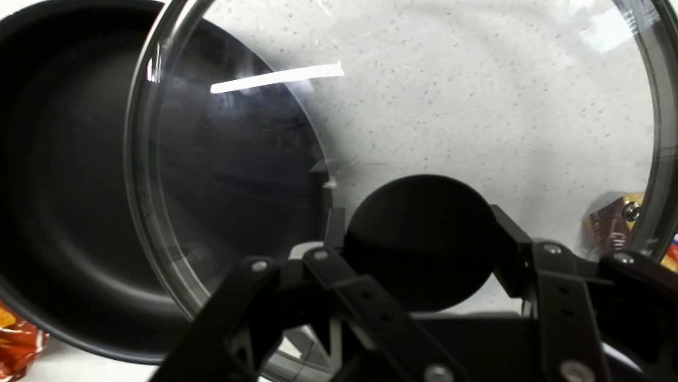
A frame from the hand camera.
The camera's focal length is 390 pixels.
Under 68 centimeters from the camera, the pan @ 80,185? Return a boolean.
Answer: True
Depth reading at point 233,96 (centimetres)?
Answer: Roughly 20.5 centimeters
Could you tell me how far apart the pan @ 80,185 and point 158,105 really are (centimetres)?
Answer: Roughly 18.0 centimeters
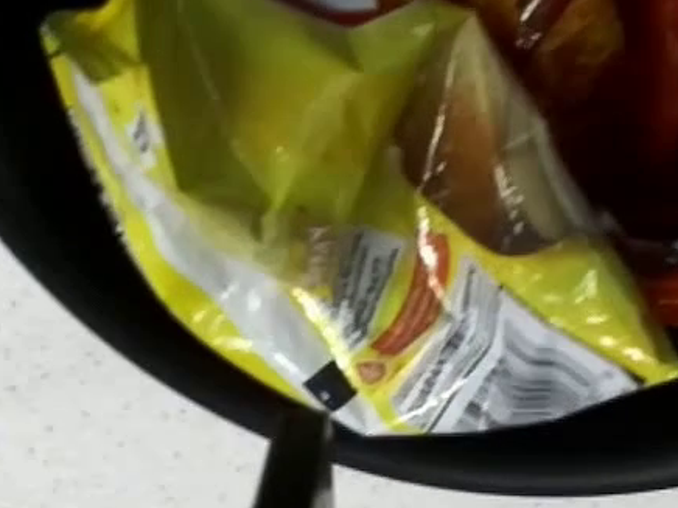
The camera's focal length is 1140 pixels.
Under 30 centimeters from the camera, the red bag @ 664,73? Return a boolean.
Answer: True
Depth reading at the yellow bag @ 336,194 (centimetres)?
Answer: Roughly 22.0 centimeters
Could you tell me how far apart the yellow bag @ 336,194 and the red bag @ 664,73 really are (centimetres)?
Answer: Roughly 7.4 centimeters
